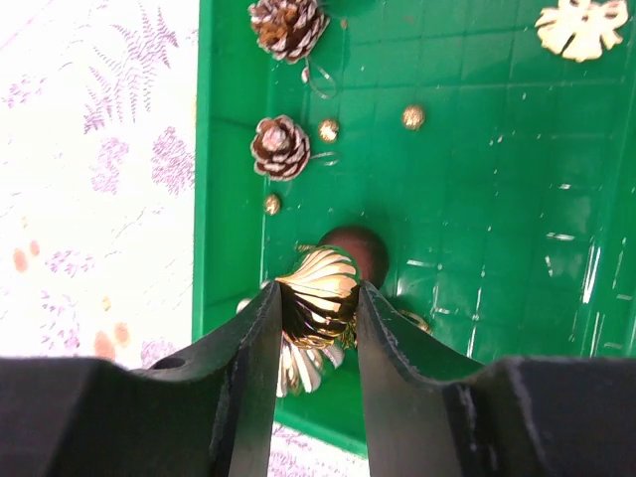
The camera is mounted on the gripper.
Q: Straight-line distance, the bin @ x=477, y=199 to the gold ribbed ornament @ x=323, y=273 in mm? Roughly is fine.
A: 134 mm
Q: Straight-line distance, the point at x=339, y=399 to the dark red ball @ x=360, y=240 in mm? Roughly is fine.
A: 106 mm
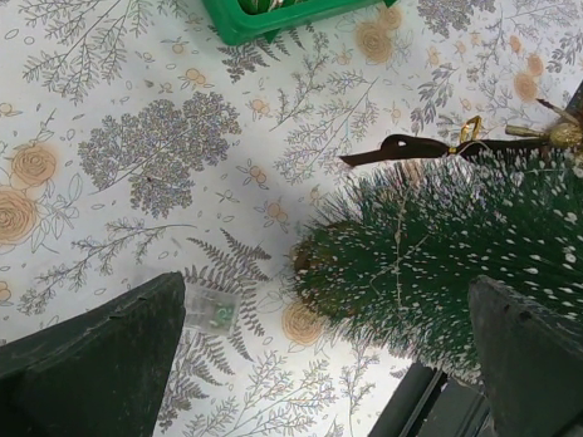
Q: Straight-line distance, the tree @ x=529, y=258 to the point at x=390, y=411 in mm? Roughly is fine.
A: 318 mm
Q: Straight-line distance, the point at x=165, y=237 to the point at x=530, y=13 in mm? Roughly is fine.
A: 543 mm
